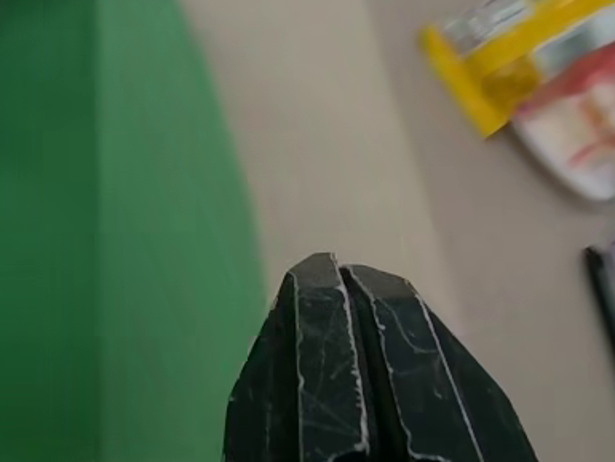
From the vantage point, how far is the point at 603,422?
27.1cm

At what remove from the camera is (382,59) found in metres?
0.290

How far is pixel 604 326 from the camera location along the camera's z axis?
0.321m

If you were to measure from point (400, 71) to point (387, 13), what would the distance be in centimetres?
4.3

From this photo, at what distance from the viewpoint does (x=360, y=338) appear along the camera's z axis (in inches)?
2.78

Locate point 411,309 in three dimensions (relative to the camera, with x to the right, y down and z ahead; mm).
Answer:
(12, 9, 74)

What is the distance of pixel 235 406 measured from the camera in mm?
64

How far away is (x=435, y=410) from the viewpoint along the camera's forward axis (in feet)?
0.205

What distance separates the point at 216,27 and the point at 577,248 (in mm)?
240

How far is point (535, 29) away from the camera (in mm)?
311

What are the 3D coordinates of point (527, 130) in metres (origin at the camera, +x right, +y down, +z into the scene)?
(0.120, -0.055, 0.341)

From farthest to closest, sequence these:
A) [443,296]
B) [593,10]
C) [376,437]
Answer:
[593,10]
[443,296]
[376,437]

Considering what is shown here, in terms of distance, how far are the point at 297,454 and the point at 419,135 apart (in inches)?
9.30

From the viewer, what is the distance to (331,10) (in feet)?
0.917

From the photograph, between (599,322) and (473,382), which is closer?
(473,382)

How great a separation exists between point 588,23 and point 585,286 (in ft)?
0.442

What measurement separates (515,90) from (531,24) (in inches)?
1.31

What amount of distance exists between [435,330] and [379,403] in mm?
12

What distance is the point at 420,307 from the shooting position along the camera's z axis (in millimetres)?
75

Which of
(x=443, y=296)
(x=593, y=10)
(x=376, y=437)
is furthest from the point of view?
(x=593, y=10)

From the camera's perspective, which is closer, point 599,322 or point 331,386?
point 331,386

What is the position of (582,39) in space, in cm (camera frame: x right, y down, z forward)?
(13.8, -9.7, 31.1)

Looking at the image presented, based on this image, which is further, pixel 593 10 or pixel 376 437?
pixel 593 10
